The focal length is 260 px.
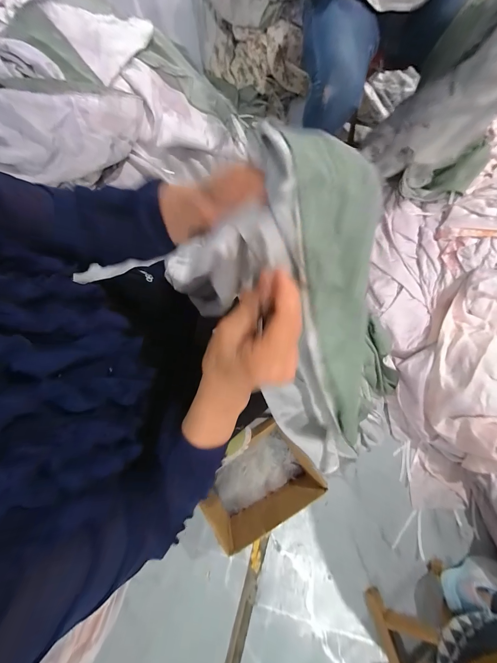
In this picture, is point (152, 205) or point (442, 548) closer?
point (152, 205)

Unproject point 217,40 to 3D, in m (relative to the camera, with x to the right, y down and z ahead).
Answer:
(-0.116, -1.102, 0.970)

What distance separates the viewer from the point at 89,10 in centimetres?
56.1

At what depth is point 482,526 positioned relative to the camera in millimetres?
822

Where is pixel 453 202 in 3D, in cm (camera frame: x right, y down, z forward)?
(73.5, -46.4, 92.1)

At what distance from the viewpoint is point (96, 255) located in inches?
13.17

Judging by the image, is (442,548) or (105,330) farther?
(442,548)

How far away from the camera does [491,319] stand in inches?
31.25

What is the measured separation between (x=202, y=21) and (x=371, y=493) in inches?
70.21

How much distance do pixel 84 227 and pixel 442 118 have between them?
35.65 inches

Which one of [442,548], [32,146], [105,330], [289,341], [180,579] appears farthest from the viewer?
[180,579]

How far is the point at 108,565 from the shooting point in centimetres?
22.4

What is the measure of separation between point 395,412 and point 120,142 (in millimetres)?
1092

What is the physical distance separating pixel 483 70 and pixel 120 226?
0.85 metres

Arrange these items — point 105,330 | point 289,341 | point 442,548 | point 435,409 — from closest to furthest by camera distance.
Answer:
point 289,341 → point 105,330 → point 435,409 → point 442,548

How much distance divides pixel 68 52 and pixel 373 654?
168.3 cm

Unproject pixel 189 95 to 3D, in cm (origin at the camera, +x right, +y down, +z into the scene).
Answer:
(-14.8, -59.5, 64.5)

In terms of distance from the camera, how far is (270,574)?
0.79 meters

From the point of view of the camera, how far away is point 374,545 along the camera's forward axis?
31.27 inches

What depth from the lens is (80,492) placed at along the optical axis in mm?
203

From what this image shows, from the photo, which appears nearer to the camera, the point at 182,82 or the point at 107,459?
the point at 107,459

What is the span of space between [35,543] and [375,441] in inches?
34.77

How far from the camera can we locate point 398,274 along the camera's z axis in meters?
0.89
